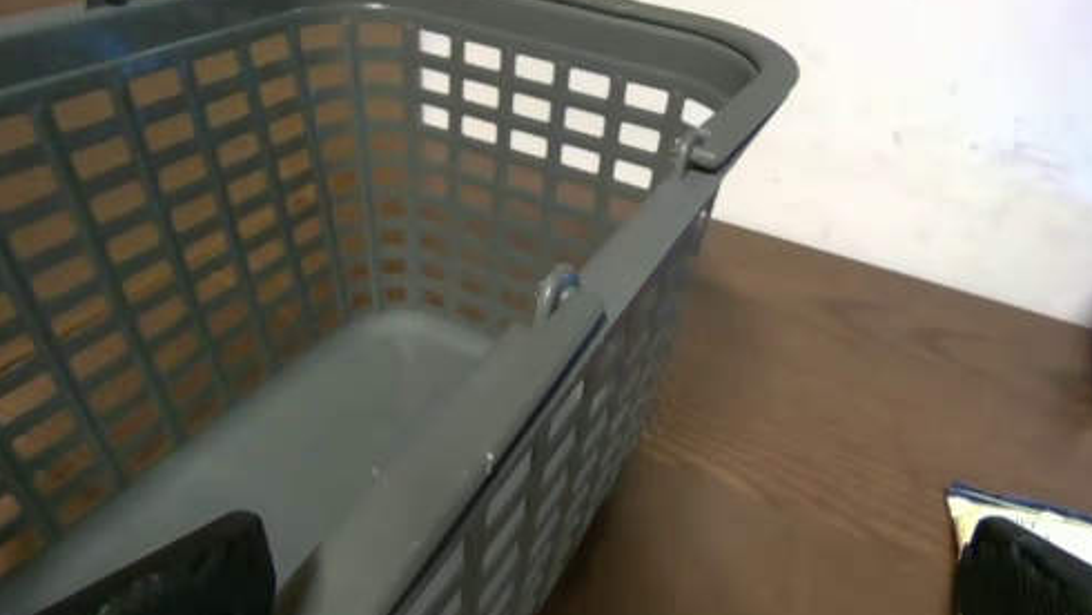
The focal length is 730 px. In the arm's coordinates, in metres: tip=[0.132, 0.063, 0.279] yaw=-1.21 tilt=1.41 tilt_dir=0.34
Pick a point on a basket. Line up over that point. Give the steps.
Basket: at (226, 235)
Where the gripper would land: below the image
Gap right in the image ~ -0.202 m
Gap up in the image ~ 0.302 m
Image right, in the arm's axes = (cos(yaw), sin(yaw)) = (cos(-1.21), sin(-1.21)) = (0.353, -0.936)
Image up, in the arm's axes = (-sin(yaw), cos(yaw)) = (0.936, 0.353)
Move = gap right * image right + gap up * image up = -0.202 * (0.353, -0.936) + 0.302 * (0.936, 0.353) = (0.211, 0.296) m
New position = tip + move = (0.132, 0.063) + (0.211, 0.296) = (0.343, 0.359) m
Length of the move = sqrt(0.211**2 + 0.296**2) = 0.364 m
Lined up before the move (within 0.02 m)? 0.364 >= 0.02, so no
